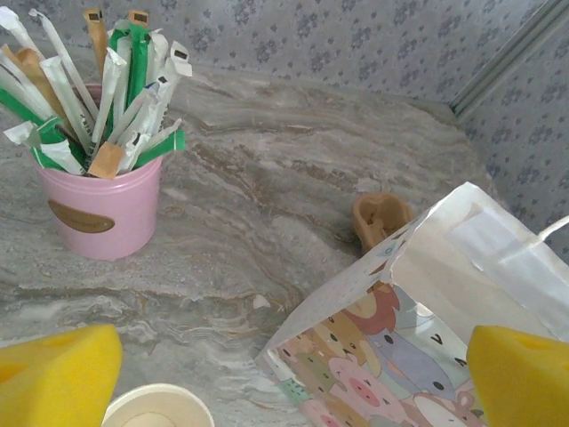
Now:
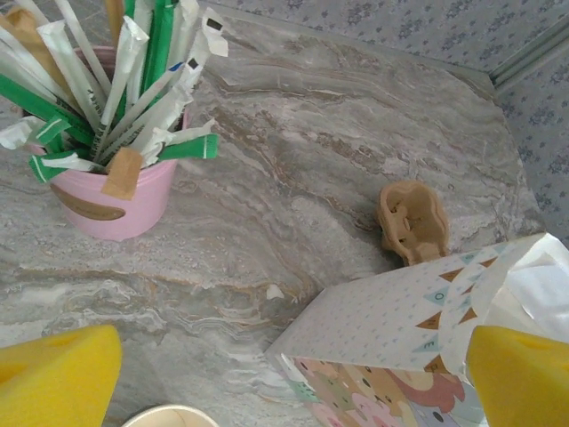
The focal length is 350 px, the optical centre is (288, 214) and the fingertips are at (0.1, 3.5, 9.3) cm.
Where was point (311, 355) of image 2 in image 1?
[290, 335]
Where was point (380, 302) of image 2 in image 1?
[346, 276]
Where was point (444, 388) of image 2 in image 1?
[384, 303]
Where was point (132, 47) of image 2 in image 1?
[114, 72]
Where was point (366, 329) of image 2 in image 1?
[333, 296]
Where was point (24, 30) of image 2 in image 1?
[29, 65]
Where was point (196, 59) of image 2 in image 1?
[165, 77]
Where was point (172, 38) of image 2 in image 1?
[147, 67]
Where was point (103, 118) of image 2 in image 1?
[93, 136]
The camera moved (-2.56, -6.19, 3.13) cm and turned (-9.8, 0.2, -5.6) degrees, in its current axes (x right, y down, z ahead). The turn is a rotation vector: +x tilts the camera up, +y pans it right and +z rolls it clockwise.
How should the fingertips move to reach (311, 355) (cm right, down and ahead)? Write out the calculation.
Match in image 1: (290, 335)
Lens distortion: small
Without the rotation = (290, 335) rotated by (9.8, -0.2, 5.6) degrees = (280, 271)
Disparity in y = 271 - 355 = -84 px
Pixels from centre = 271 - 214 = 57 px
Depth = (focal length · move down - pixels from centre · move ahead) / disparity = (350 · (-6.19) - 57 · 3.13) / (-84) = (-2166.5 - 178.41) / (-84) = -2344.91 / (-84) = 27.9 cm
Right of the camera = (x - centre x) · depth / focal length = (311 - 288) · 27.9 / 350 = 1.8 cm
Down from the camera = (y - centre y) · depth / focal length = (355 - 214) · 27.9 / 350 = 11.2 cm
Offset = (right, down, depth) - fingertips = (1.8, 11.2, 27.9) - (0.1, 3.5, 9.3) = (1.7, 7.7, 18.6) cm
Would the fingertips close on that exact spot? no
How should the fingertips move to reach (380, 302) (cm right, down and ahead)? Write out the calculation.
Match in image 1: (346, 276)
Lens distortion: small
Without the rotation = (346, 276) rotated by (9.8, -0.2, 5.6) degrees = (340, 221)
Disparity in y = 221 - 302 = -81 px
Pixels from centre = 221 - 214 = 7 px
Depth = (focal length · move down - pixels from centre · move ahead) / disparity = (350 · (-6.19) - 7 · 3.13) / (-81) = (-2166.5 - 21.91) / (-81) = -2188.41 / (-81) = 27.0 cm
Right of the camera = (x - centre x) · depth / focal length = (380 - 288) · 27.0 / 350 = 7.1 cm
Down from the camera = (y - centre y) · depth / focal length = (302 - 214) · 27.0 / 350 = 6.8 cm
Offset = (right, down, depth) - fingertips = (7.1, 6.8, 27.0) - (0.1, 3.5, 9.3) = (7.0, 3.3, 17.7) cm
Would the fingertips close on that exact spot? no
